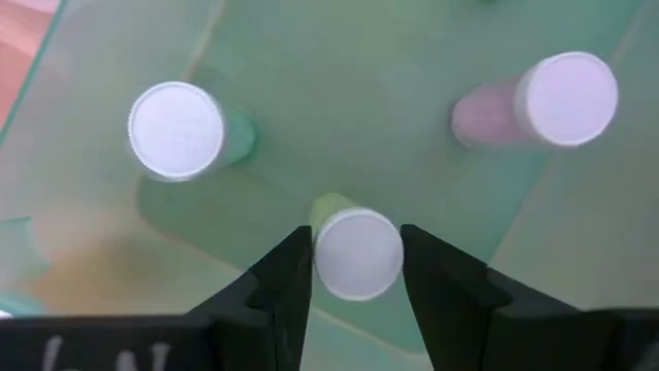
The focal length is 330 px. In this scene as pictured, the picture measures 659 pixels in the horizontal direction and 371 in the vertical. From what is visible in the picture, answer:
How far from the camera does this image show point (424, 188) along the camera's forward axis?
0.533 ft

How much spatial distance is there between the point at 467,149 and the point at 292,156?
8.5cm

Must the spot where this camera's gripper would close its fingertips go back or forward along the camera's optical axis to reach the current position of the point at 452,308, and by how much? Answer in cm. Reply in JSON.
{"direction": "back", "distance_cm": 3.7}

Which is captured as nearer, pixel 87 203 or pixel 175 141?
pixel 175 141

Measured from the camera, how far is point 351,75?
0.16m

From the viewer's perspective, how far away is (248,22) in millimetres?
153

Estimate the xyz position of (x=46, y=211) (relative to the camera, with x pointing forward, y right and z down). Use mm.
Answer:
(158, -137, 12)

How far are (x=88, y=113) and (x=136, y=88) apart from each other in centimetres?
2.6

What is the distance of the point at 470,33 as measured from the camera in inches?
6.14

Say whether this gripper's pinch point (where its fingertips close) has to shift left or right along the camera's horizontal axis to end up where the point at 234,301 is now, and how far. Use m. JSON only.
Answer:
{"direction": "left", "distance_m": 0.028}

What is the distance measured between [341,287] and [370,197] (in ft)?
0.24

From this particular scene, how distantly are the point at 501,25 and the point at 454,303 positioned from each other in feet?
0.47

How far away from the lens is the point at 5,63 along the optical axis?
15.2 centimetres

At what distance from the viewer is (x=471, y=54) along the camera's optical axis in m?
0.16

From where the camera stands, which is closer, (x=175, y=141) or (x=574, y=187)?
(x=175, y=141)

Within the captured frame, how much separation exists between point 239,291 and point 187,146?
0.05 m

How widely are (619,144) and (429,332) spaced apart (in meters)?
0.15

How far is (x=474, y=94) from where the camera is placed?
14.4cm

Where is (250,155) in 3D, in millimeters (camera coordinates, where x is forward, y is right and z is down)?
(159, -38, -15)

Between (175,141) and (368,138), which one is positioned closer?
(175,141)

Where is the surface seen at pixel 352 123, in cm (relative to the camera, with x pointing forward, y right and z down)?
(15.9, 1.0, -3.0)

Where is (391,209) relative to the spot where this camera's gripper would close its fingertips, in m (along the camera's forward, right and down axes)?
(0.054, 0.019, -0.007)

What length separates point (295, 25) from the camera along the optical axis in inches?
6.04

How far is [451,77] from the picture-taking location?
158 mm

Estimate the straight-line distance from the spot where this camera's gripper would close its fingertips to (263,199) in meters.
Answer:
0.07
